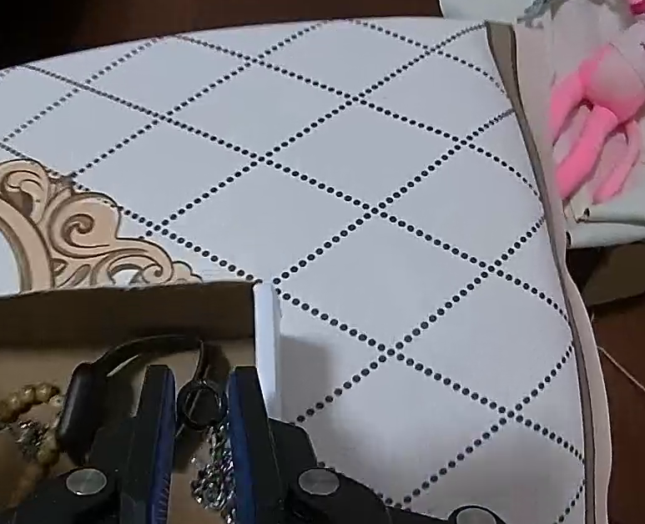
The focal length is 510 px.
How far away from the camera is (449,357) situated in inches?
8.82

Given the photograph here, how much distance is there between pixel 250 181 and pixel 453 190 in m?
0.102

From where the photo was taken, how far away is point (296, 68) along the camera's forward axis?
278 mm

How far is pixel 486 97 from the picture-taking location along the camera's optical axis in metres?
0.273

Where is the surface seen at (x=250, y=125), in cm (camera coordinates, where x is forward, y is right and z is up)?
(26.4, -3.6, 7.2)

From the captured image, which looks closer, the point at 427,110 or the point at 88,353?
the point at 88,353

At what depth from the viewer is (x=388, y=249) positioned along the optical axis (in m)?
0.241

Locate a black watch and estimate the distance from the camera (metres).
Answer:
(113, 376), 0.213 metres

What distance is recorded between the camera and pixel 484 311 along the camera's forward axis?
0.231 m

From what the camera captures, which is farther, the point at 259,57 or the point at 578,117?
the point at 578,117

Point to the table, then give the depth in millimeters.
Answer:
[371,184], 253 millimeters

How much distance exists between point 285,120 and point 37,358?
0.575 ft

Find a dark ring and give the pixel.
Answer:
(200, 401)

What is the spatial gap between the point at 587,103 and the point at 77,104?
0.606 meters

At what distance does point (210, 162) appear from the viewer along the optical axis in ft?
0.840

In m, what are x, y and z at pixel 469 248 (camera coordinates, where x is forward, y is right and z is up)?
(0.242, 0.071, 0.006)

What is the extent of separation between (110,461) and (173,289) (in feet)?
0.300

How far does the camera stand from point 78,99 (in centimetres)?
27.1

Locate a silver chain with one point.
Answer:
[217,476]

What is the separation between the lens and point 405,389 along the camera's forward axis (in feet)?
0.718

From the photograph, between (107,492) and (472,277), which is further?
(472,277)

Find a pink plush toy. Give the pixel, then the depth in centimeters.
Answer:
[622,76], 54.2 centimeters
